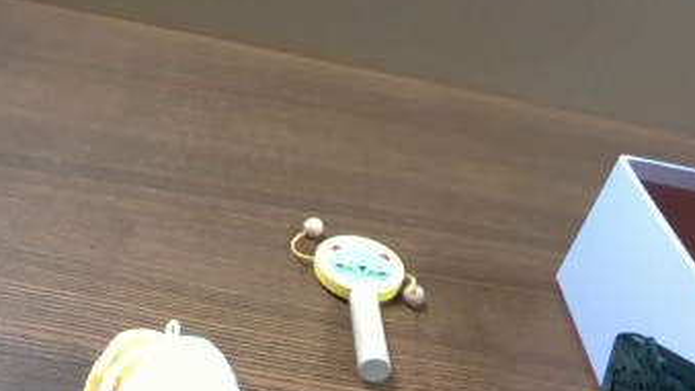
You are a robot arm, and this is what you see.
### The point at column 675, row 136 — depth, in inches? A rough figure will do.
26 in

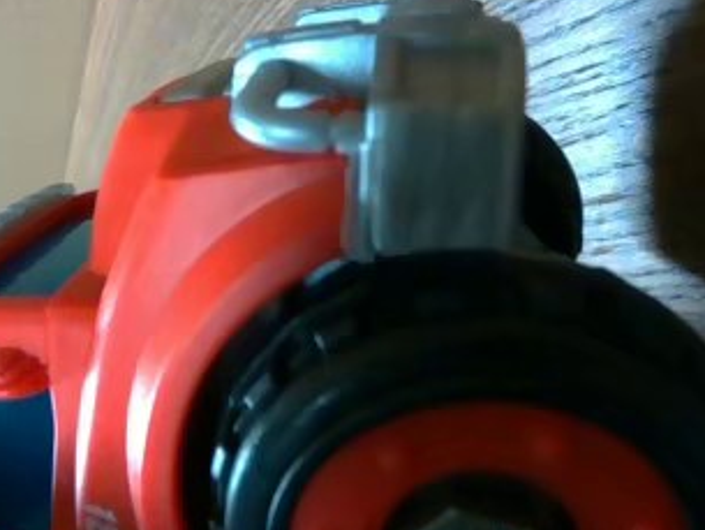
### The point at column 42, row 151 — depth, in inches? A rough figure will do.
22 in

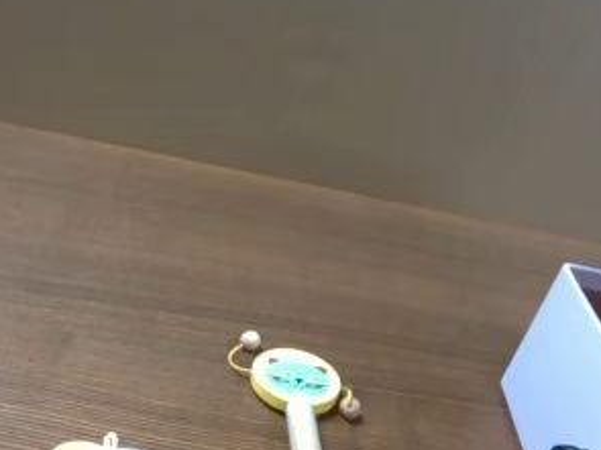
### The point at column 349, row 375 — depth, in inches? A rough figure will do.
16 in

